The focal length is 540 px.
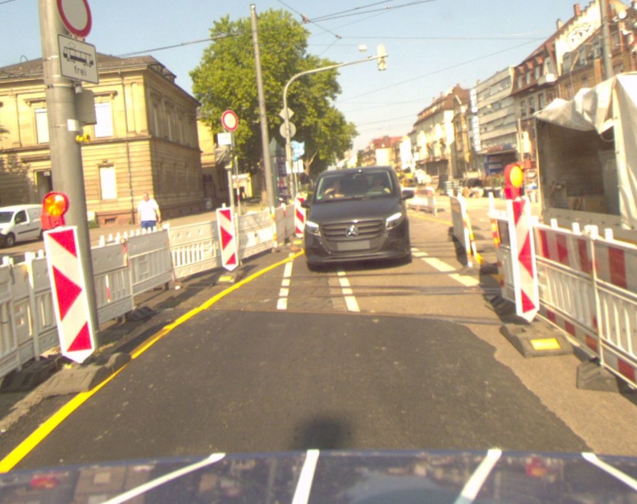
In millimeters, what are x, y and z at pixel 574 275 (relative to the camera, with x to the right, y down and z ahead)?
(1957, 164, 4180)

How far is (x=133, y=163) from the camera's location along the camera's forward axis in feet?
108

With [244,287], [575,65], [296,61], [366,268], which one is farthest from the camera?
[575,65]

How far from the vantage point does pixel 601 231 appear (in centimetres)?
636

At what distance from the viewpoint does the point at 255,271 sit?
36.8 feet

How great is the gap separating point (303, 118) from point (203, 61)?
13.4m

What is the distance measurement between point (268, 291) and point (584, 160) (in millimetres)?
5630

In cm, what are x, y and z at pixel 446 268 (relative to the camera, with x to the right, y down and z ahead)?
(227, 25, 972)

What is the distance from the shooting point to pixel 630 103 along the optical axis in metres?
5.46

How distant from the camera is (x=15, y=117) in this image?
107ft

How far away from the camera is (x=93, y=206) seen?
33.2 meters

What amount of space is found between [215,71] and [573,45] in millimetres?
42619

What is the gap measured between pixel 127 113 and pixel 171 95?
6.59 meters

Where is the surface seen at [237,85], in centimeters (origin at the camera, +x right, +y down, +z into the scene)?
(-652, -1326, 4149)

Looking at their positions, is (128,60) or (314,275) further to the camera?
(128,60)

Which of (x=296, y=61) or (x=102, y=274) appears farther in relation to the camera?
(x=296, y=61)

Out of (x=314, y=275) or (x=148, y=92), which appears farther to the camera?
(x=148, y=92)

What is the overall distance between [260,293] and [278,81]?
3576cm

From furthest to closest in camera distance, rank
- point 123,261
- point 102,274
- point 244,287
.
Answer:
point 244,287
point 123,261
point 102,274

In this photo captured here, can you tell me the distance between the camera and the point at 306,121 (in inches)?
1763

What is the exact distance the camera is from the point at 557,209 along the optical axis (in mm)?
8691

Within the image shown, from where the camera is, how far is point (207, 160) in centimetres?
5568

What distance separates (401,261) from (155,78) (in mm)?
29337
